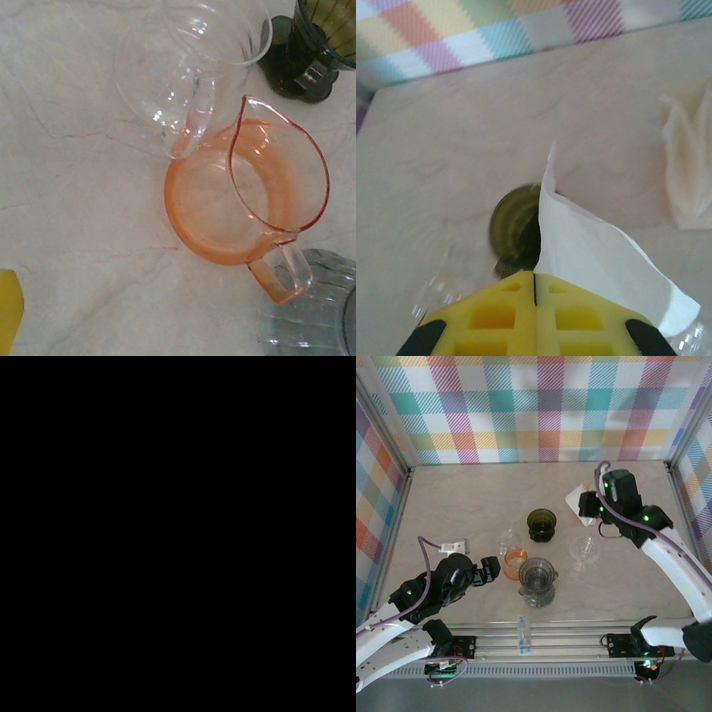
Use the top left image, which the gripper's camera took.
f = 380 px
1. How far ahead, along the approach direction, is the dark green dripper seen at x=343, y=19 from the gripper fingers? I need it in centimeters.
~31.4 cm
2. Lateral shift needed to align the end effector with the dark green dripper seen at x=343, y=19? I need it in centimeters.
13.1 cm to the right
